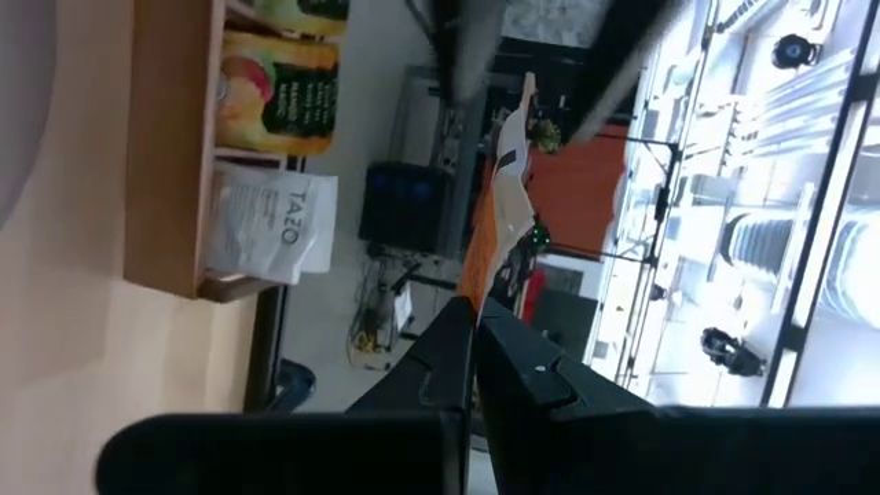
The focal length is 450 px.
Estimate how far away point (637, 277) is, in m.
3.77
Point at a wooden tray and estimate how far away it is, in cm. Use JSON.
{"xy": [173, 164], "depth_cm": 23.6}
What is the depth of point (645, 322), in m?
3.81
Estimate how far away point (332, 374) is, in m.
2.73
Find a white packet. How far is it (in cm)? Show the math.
Pixel: (275, 226)
Edge pixels: (265, 280), (278, 171)
Apparent span = √((278 - 265)² + (280 - 171)²) = 110 px
True span ≈ 6.8 cm
Distance from the camera = focal length × true span / apparent span = 450 × 6.8 / 110 = 27.8 cm
